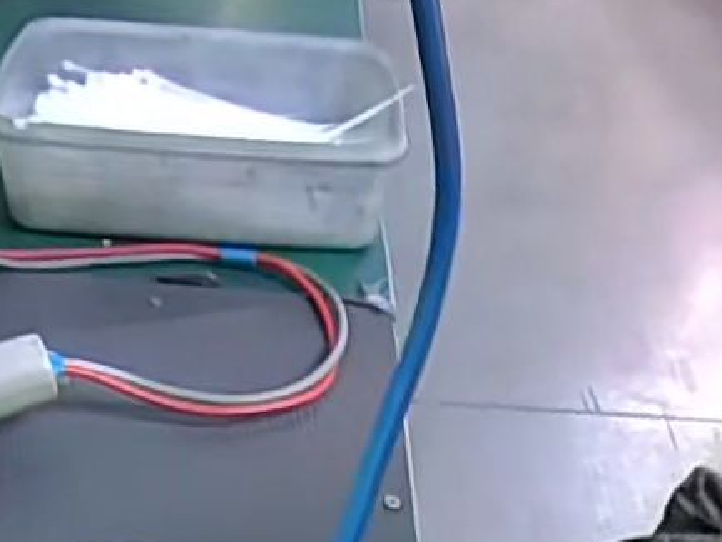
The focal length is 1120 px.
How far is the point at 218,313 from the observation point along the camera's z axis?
0.565 meters

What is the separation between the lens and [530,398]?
2441mm

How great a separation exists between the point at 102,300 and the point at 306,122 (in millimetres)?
221

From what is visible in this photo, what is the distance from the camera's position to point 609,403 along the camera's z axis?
1732mm

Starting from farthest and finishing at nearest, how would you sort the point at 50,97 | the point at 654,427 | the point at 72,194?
the point at 654,427
the point at 50,97
the point at 72,194

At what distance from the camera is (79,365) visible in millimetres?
465

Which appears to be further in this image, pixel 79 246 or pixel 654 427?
pixel 654 427

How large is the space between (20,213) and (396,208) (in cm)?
20.5

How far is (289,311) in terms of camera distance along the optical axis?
1.877 ft

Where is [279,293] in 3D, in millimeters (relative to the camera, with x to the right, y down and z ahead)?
(-42, 12, 581)

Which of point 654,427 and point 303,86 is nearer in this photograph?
point 303,86

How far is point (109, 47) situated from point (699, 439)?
1.294 meters

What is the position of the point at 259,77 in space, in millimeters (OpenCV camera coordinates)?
(-63, -120, 698)

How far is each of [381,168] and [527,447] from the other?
1124 mm

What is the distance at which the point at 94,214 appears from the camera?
23.52 inches

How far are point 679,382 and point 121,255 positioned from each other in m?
1.378

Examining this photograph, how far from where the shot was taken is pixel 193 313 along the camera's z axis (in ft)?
1.840

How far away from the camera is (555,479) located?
162.6 cm

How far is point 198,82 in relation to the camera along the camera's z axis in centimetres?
70.2

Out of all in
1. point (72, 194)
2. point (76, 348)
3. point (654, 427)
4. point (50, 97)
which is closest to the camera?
point (76, 348)

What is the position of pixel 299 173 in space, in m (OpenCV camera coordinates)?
(-0.032, -0.051, 0.585)

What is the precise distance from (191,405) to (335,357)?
0.073m
